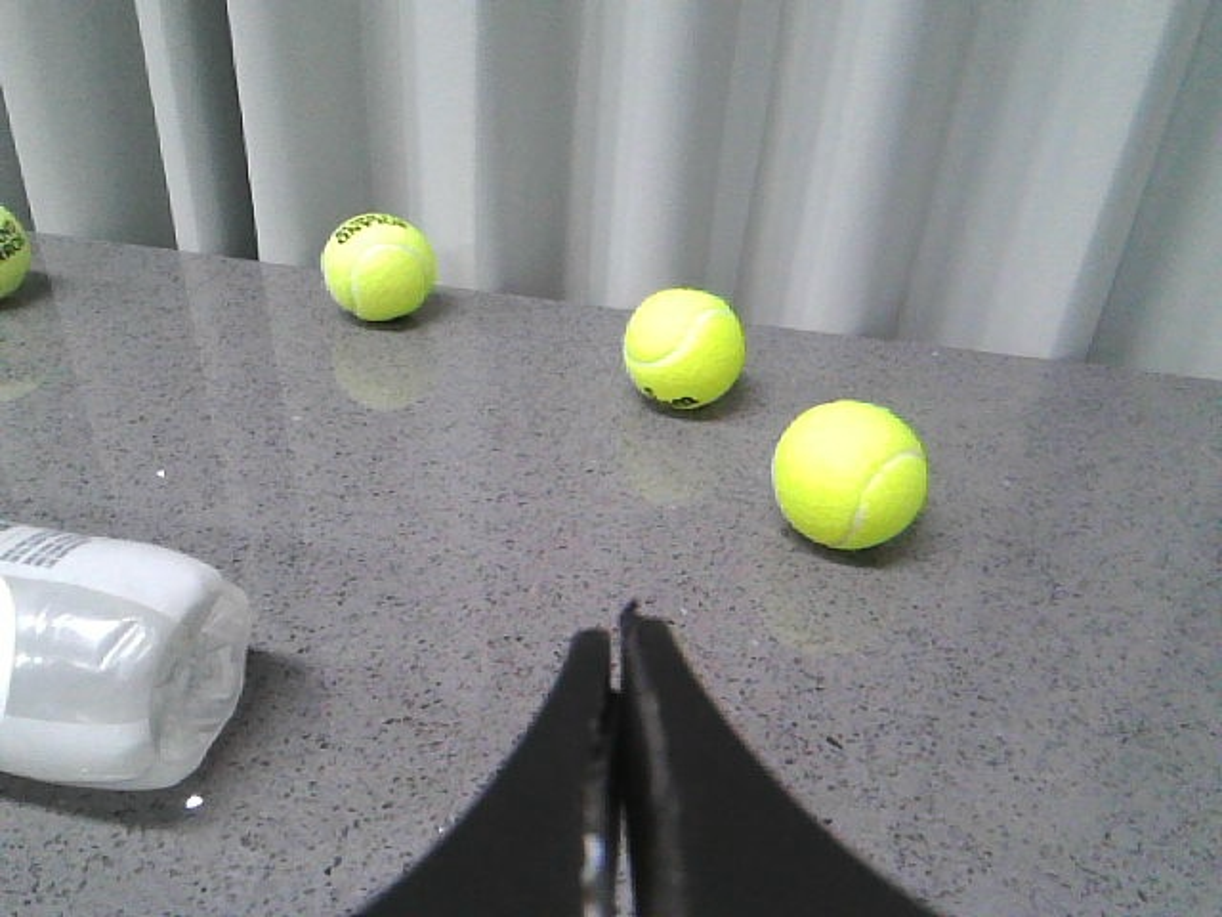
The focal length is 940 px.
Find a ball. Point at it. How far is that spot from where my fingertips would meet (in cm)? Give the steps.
Where the fingertips would meet: pixel (629, 694), depth ≈ 11.7 cm
Ball: pixel (850, 476), depth ≈ 39.5 cm
Forward = object depth - fingertip depth = 39.5 - 11.7 = 27.8 cm
Right of the fingertips ≈ 10.0 cm
Down from the fingertips ≈ -1.5 cm
Total distance = √(forward² + right² + down²) = √(27.8² + 10.0² + (-1.5)²) = 29.6 cm
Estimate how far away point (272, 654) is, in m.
0.352
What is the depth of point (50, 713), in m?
0.261
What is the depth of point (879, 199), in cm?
60.1
